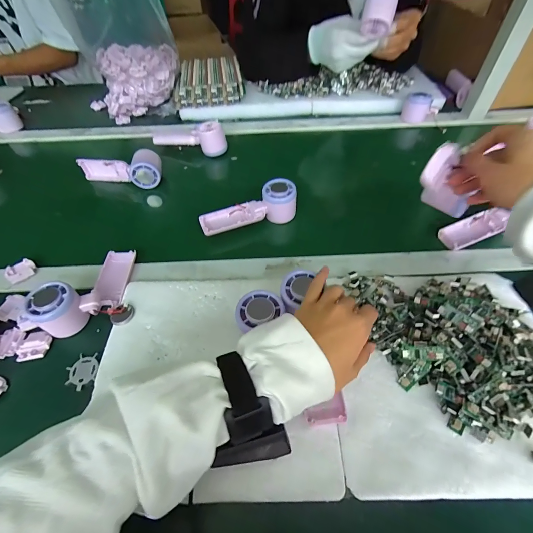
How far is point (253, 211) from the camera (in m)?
0.474
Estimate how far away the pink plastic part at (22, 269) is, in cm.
44.9
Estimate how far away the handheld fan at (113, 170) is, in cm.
59.2
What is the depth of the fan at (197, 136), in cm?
65.4
